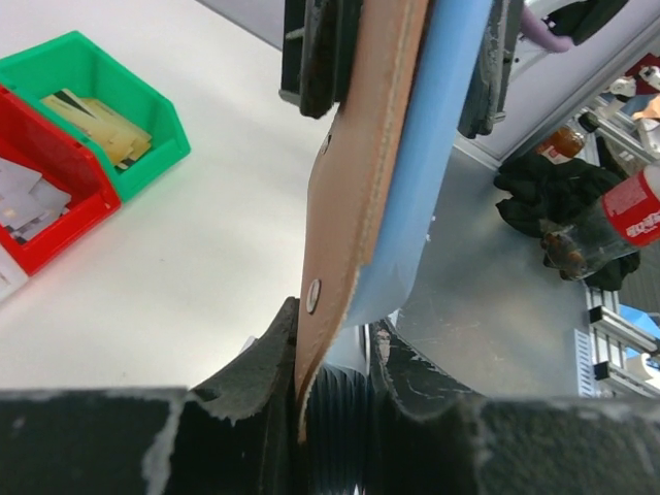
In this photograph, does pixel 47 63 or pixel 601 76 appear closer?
pixel 47 63

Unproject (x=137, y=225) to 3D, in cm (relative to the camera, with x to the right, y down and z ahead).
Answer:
(-22.4, -2.6, 52.4)

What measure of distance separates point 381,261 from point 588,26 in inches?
18.99

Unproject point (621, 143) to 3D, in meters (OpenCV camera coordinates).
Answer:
(0.851, -0.303, 1.275)

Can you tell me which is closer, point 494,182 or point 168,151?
point 168,151

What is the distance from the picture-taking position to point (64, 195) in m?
0.49

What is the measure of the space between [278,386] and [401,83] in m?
0.06

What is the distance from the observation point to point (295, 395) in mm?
73

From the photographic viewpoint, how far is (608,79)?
74.8 centimetres

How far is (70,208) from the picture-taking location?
492 mm

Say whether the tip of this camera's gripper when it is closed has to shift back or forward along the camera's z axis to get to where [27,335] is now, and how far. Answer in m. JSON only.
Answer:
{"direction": "forward", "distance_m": 0.275}

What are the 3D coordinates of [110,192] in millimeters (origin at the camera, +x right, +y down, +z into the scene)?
(-236, -59, 483)

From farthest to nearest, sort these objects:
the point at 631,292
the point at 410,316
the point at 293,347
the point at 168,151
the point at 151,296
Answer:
the point at 631,292 → the point at 410,316 → the point at 168,151 → the point at 151,296 → the point at 293,347

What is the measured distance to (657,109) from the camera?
1.33 meters

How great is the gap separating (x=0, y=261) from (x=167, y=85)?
35.8 cm

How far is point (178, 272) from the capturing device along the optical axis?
0.52 meters

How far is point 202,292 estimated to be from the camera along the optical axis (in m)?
0.52

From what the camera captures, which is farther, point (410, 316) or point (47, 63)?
point (410, 316)

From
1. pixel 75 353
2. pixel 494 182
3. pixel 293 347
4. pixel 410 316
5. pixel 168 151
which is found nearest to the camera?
pixel 293 347

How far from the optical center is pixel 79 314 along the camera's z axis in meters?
0.45

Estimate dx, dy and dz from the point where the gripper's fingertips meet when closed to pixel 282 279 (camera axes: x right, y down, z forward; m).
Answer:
(-0.062, 0.022, 0.421)

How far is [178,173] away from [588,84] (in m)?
0.70

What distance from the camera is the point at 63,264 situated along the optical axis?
0.47 m

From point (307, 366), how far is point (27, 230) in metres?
0.47

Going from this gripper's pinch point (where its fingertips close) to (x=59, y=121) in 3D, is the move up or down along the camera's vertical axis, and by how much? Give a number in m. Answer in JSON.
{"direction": "up", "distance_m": 0.149}

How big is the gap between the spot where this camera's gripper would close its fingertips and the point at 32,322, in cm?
40.5

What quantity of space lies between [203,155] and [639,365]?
0.81 metres
